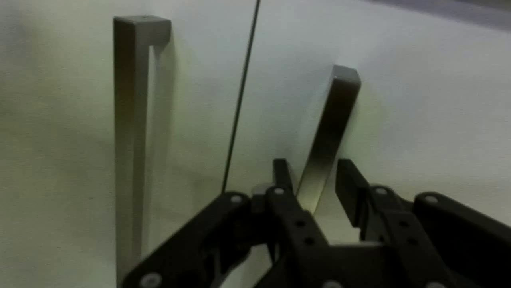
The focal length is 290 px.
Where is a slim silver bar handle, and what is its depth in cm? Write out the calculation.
Pixel: (345, 82)
Edges: (315, 135), (340, 143)
Span in the image = √((340 - 315)² + (143 - 135)²) = 26 px
Real span ≈ 1.2 cm
Distance = focal length × real span / span in the image = 290 × 1.2 / 26 = 13.4 cm
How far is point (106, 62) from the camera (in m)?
0.185
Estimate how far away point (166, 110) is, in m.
0.190
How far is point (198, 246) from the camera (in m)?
0.092
